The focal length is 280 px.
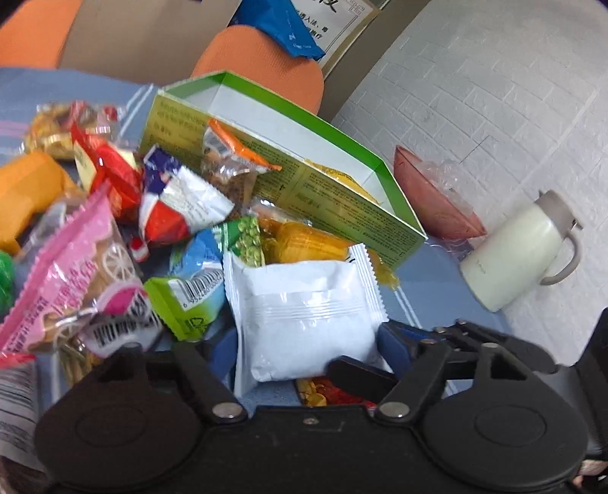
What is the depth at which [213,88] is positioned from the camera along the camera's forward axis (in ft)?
0.99

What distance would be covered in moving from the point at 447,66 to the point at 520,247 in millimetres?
626

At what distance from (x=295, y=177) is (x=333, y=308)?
118mm

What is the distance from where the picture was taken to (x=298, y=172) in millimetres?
210

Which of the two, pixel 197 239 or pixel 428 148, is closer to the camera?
pixel 197 239

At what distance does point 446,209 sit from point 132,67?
77.2 centimetres

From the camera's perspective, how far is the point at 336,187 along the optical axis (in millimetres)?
220

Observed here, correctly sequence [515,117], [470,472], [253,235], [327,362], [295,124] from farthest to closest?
1. [515,117]
2. [295,124]
3. [253,235]
4. [327,362]
5. [470,472]

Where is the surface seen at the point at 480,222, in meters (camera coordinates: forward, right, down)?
(0.535, 0.364, -0.081)

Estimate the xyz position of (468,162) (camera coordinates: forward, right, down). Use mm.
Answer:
(608, 393, -244)

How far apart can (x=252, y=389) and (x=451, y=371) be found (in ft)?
0.32

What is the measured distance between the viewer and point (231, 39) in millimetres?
479

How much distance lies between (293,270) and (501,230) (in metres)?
0.47

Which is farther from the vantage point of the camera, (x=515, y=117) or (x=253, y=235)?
(x=515, y=117)

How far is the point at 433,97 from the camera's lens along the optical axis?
27.16 inches

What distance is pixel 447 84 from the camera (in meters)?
0.65

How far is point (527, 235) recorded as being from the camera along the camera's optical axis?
15.31 inches

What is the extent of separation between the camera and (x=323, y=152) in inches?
15.56

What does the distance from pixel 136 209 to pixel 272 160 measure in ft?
0.36

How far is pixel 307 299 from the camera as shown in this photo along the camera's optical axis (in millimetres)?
136

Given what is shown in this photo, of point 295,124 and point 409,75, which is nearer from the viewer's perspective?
point 295,124

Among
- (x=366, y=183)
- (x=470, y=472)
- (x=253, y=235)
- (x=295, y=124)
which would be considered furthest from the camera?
(x=366, y=183)

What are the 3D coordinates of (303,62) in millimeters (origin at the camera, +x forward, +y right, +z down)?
(598, -24, -506)
